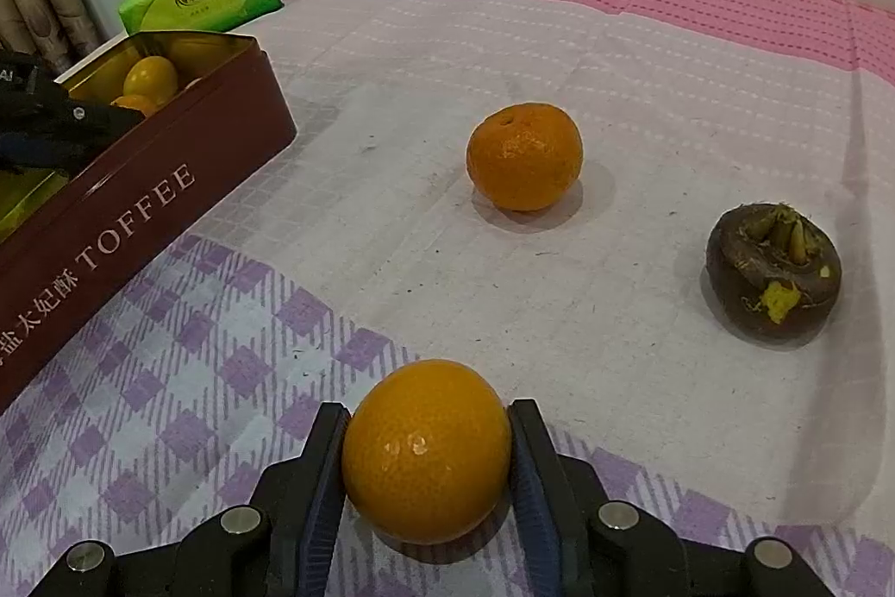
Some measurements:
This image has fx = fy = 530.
If this photo is mirrored horizontally, which side of the round orange citrus fruit located at (x=427, y=442) will the dark brown fruit located at (x=772, y=267) be on, right or left?
Answer:
left
In standard image coordinates, is the x value of the dark brown fruit located at (x=772, y=267) greater than half the image width?
Answer:
yes
